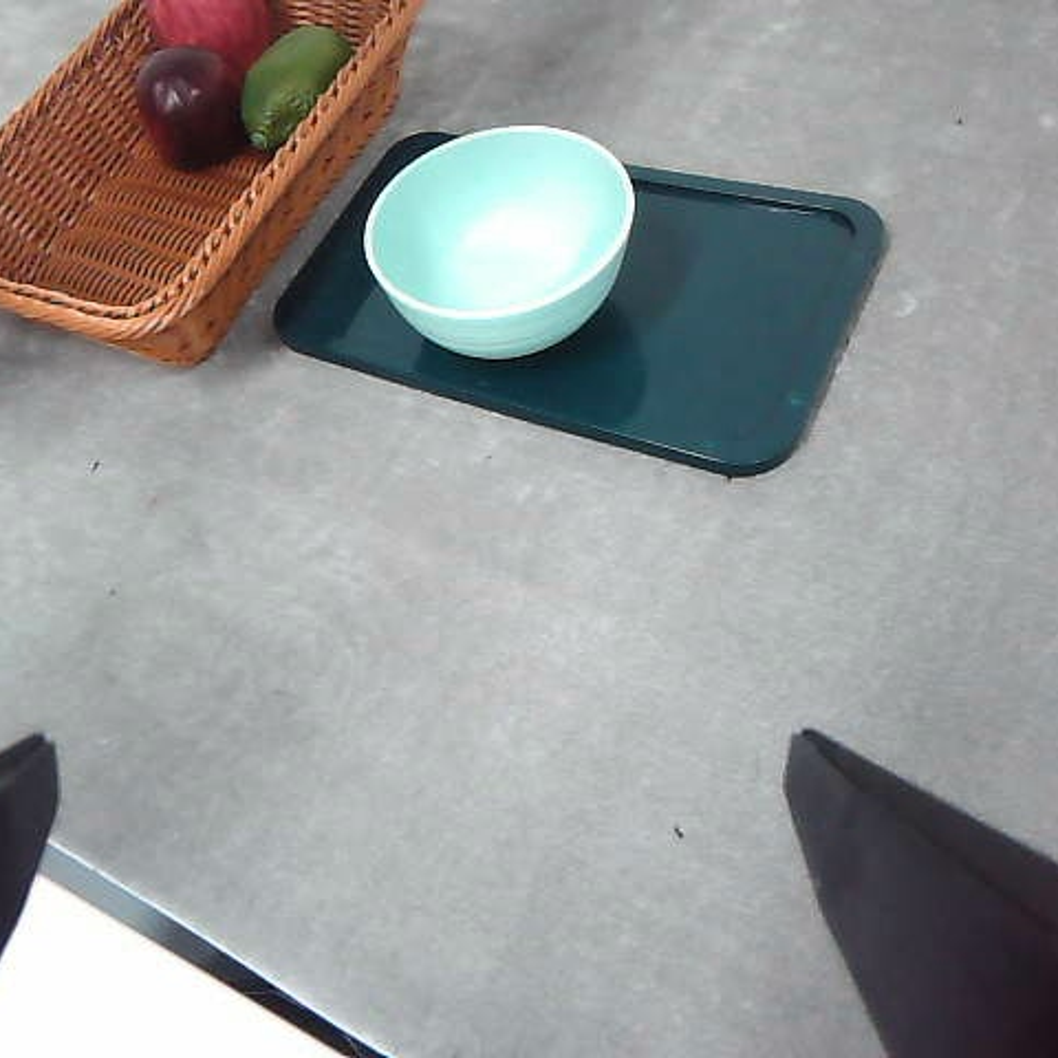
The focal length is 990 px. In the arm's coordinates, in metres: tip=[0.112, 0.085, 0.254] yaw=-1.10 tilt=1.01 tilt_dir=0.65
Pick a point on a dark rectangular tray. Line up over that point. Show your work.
Dark rectangular tray: at (704, 362)
Going straight down, the gripper lands at: (624, 1050)
Gap right in the picture ≈ 0.065 m
Gap up in the picture ≈ 0.270 m
Picture right, in the arm's axes = (cos(yaw), sin(yaw)) = (cos(-1.10), sin(-1.10)) = (0.454, -0.891)
Picture up, in the arm's axes = (-sin(yaw), cos(yaw)) = (0.891, 0.454)
Move = gap right × picture right + gap up × picture up = 0.065 × (0.454, -0.891) + 0.270 × (0.891, 0.454) = (0.270, 0.065) m
New position = tip + move = (0.112, 0.085) + (0.270, 0.065) = (0.382, 0.150) m
Distance to move = √(0.270² + 0.065²) = 0.278 m
Lined up to begin with (within 0.02 m)? 0.278 ≥ 0.02, so no
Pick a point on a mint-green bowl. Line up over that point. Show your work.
Mint-green bowl: at (499, 236)
Going straight down, the gripper lands at: (624, 1050)
Gap right in the picture ≈ -0.020 m
Gap up in the picture ≈ 0.353 m
Picture right, in the arm's axes = (cos(yaw), sin(yaw)) = (cos(-1.10), sin(-1.10)) = (0.454, -0.891)
Picture up, in the arm's axes = (-sin(yaw), cos(yaw)) = (0.891, 0.454)
Move = gap right × picture right + gap up × picture up = -0.020 × (0.454, -0.891) + 0.353 × (0.891, 0.454) = (0.305, 0.178) m
New position = tip + move = (0.112, 0.085) + (0.305, 0.178) = (0.417, 0.263) m
Distance to move = √(0.305² + 0.178²) = 0.353 m
Lined up to begin with (within 0.02 m)? 0.353 ≥ 0.02, so no
